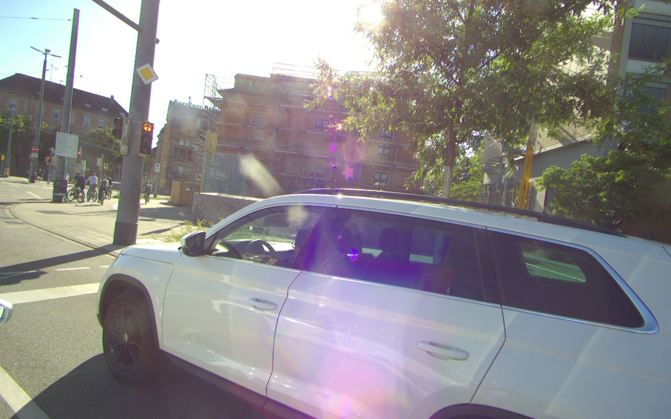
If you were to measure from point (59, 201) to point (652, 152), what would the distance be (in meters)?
24.6

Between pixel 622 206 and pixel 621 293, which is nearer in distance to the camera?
pixel 621 293

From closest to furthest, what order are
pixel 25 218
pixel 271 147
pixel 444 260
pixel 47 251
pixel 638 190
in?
pixel 444 260
pixel 47 251
pixel 25 218
pixel 638 190
pixel 271 147

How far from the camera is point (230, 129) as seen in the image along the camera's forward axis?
110ft

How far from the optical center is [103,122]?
254 feet

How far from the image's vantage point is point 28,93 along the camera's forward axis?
224ft

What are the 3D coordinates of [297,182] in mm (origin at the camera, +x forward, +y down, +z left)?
(32437, -3274, 3669)

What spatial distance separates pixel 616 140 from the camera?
142 inches

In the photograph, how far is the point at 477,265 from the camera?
165 cm

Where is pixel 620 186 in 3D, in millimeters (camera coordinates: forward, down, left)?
(17722, -1601, -14585)

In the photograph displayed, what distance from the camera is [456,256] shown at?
1826mm

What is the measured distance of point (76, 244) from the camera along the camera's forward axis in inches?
343

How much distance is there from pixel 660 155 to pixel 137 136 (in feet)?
33.0

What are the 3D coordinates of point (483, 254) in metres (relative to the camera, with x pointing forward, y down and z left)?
(1.62, 0.16, -0.69)

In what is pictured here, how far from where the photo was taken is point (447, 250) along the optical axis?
6.01ft

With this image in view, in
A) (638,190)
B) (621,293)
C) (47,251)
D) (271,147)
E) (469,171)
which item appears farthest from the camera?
(271,147)

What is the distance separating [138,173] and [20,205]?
12.5 meters

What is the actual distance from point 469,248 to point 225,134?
34619 millimetres

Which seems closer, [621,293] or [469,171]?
[621,293]

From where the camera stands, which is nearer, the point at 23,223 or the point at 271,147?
the point at 23,223

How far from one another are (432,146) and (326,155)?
26.2 metres

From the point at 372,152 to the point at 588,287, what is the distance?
32.4m

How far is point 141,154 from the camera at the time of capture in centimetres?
890
